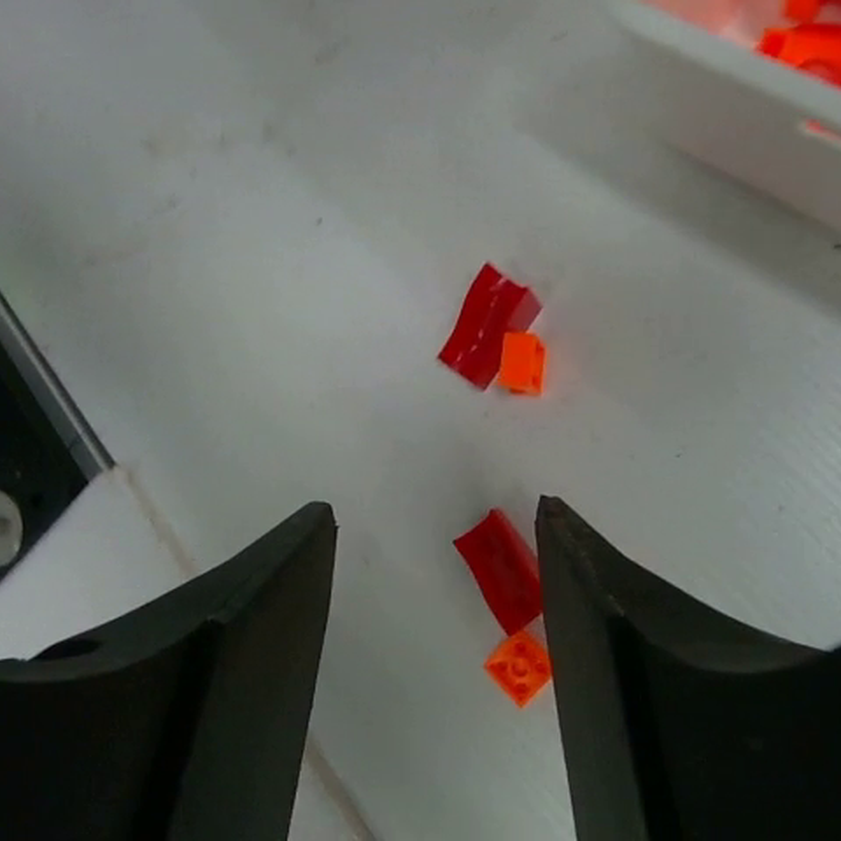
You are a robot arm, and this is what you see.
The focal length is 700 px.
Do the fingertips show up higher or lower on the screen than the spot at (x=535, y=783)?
higher
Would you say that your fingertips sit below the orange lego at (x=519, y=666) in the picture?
no
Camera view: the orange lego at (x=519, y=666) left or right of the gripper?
right
